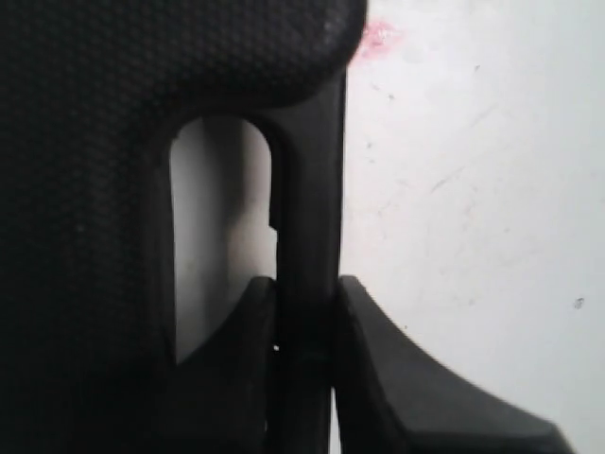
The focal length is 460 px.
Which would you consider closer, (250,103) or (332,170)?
(250,103)

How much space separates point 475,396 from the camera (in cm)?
6.5

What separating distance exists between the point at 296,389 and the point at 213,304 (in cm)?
4.3

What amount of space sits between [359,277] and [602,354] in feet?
0.34

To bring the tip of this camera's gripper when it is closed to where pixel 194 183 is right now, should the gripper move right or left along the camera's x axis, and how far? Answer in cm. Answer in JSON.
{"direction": "left", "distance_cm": 3.2}

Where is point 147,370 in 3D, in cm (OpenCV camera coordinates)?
(-2.6, 2.8, 7.9)

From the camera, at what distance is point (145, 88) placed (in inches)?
2.64

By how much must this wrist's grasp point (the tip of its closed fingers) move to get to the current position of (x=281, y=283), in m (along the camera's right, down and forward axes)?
(-0.006, -0.015, -0.015)

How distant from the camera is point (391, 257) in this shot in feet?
0.49

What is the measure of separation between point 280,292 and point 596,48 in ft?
0.42

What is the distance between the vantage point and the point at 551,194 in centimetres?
15.8

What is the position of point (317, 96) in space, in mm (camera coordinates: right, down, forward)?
(3, -21, 91)

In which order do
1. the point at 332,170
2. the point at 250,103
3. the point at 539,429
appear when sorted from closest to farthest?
the point at 539,429, the point at 250,103, the point at 332,170

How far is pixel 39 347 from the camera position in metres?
0.07

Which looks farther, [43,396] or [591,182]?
[591,182]

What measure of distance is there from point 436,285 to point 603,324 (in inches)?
2.85

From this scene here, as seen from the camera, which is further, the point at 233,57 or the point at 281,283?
the point at 281,283

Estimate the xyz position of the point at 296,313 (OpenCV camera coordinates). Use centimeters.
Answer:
(-0.1, 2.4, 10.4)

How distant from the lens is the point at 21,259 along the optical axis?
0.226 ft

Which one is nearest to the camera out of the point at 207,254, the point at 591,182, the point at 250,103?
the point at 250,103

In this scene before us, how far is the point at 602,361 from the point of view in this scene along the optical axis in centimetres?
17.9

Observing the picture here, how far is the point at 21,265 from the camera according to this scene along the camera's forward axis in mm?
69

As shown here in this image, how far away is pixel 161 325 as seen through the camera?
0.08 metres

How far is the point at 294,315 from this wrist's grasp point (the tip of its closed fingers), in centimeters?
1.8

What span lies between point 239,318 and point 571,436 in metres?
0.16

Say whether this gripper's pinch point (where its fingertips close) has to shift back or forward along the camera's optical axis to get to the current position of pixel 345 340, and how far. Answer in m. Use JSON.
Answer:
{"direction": "back", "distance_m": 0.027}
